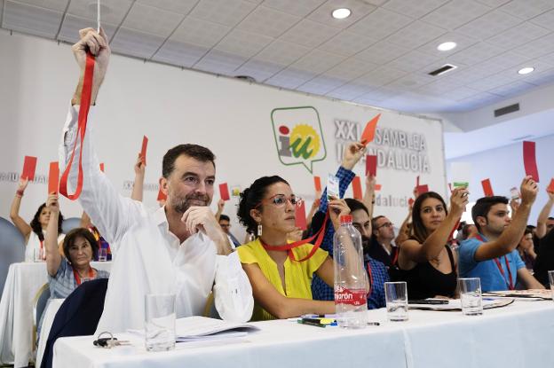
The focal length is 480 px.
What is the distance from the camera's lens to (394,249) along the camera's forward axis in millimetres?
3486

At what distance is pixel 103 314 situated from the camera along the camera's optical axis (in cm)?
149

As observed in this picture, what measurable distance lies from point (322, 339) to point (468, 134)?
854 cm

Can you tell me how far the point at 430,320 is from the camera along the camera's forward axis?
1.24 meters

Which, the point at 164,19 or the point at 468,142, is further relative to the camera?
the point at 468,142

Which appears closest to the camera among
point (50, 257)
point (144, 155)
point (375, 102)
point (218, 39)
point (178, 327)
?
point (178, 327)

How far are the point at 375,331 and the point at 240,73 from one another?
5567 mm

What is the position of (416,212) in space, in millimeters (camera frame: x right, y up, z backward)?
(842, -171, -2881)

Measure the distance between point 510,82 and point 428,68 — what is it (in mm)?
1625

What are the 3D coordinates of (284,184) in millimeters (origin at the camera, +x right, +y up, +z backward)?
(35, 0, -2230)

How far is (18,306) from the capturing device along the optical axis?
3498 mm

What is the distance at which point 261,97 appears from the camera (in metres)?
5.77

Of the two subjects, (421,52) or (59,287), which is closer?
(59,287)

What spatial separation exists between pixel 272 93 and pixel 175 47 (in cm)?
125

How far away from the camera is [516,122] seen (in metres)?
8.10

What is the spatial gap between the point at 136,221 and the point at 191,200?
0.68ft

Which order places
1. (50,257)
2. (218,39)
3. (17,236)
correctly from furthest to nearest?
(218,39) → (17,236) → (50,257)

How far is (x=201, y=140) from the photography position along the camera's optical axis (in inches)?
207

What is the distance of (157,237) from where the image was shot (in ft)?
5.65

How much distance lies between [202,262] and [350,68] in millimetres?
5085

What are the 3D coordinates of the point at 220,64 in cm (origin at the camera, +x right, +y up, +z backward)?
(-71, 150, -601)

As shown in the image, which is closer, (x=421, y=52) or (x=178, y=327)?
(x=178, y=327)

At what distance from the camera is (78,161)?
151 cm
